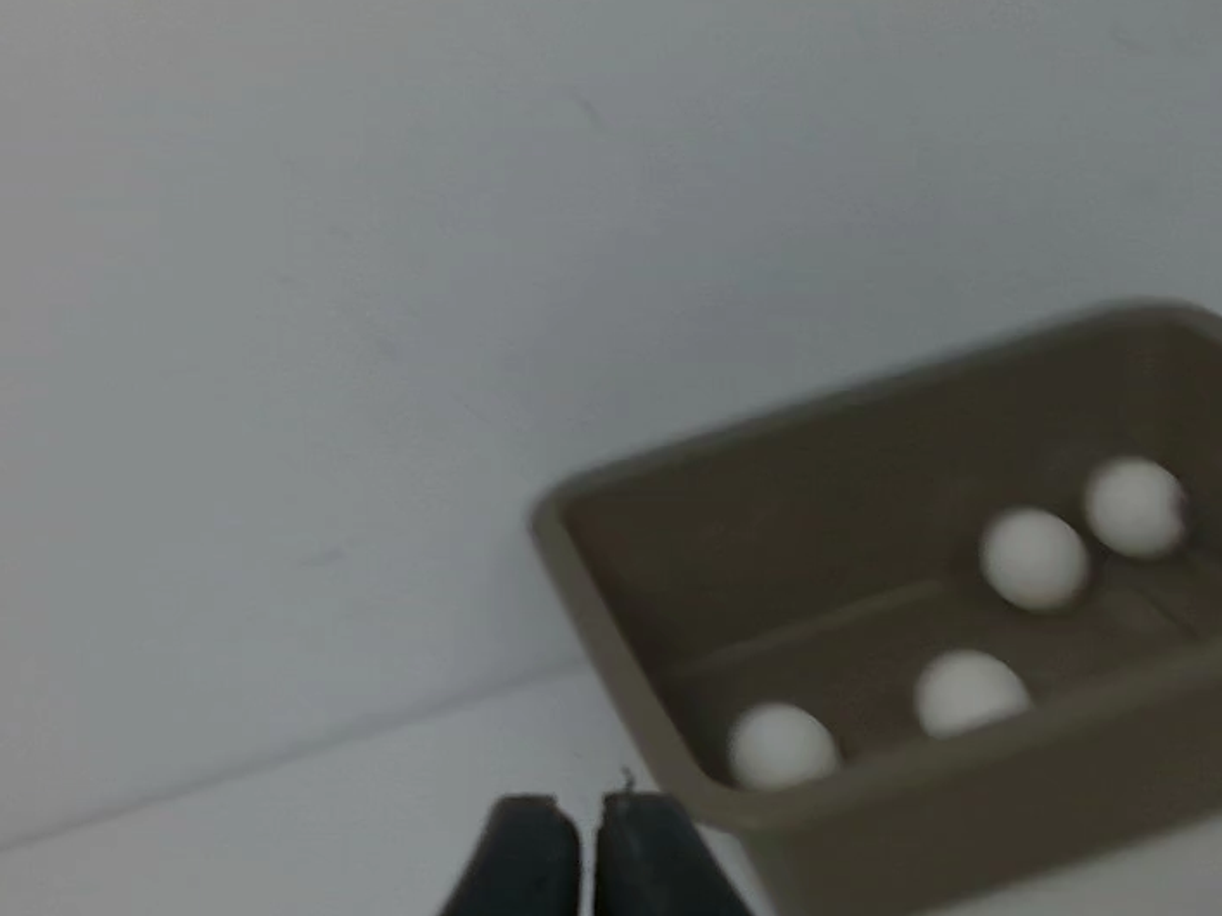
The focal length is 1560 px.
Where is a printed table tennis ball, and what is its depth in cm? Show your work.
Location: (1034, 559)
Edge pixels: (980, 559), (1086, 559)
Size in the image = 1086 − 980 = 106 px
Actual size ≈ 4.1 cm
Distance from the camera = focal length × actual size ÷ size in the image = 1560 × 4.1 ÷ 106 = 60.3 cm
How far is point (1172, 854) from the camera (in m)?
0.541
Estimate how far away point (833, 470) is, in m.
0.634
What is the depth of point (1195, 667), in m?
0.453
